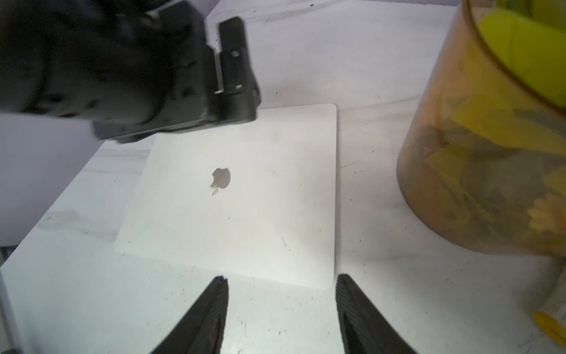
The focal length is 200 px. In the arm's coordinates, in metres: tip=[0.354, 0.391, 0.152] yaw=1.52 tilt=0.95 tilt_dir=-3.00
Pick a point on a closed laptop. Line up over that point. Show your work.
Closed laptop: at (245, 198)
Going straight down, the gripper lands at: (312, 283)
Offset right in the picture ≈ -0.083 m
Offset up in the picture ≈ 0.092 m
Picture right, in the arm's axes = (cos(yaw), sin(yaw)) = (cos(1.52), sin(1.52)) = (0.051, 0.999)
Picture up, in the arm's axes = (-sin(yaw), cos(yaw)) = (-0.999, 0.051)
Move = offset right · picture right + offset up · picture up = -0.083 · (0.051, 0.999) + 0.092 · (-0.999, 0.051) = (-0.096, -0.078) m
New position = tip + move = (0.354, 0.391) + (-0.096, -0.078) = (0.258, 0.313) m
Distance to move = √((-0.096)² + (-0.078)²) = 0.124 m
Lined up before the move (within 0.02 m)? 0.124 ≥ 0.02, so no
